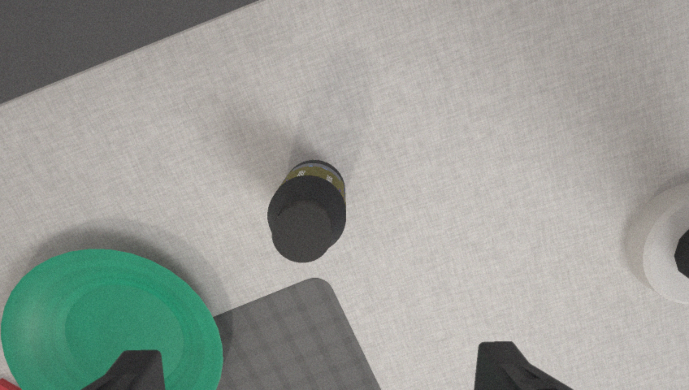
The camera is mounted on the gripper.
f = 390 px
**Question:** How distant is the bottle at pixel (308, 211) from the plate at pixel (106, 319) in cm?
**Answer:** That's roughly 22.3 centimeters.

**Question:** How distant is the spot at (109, 204) from the spot at (662, 356) in cm?
**Answer:** That's roughly 45.7 centimeters.

**Question:** How distant is the spot at (452, 346) from the spot at (620, 188) in cm?
**Answer:** That's roughly 17.6 centimeters.

**Question:** How distant is the spot at (655, 58) from the spot at (662, 155) in cm?
**Answer:** That's roughly 6.9 centimeters.

**Question:** For this image, determine the depth of the spot at (452, 346). (Unit: cm)
**Answer:** Estimated at 32.0 centimeters.

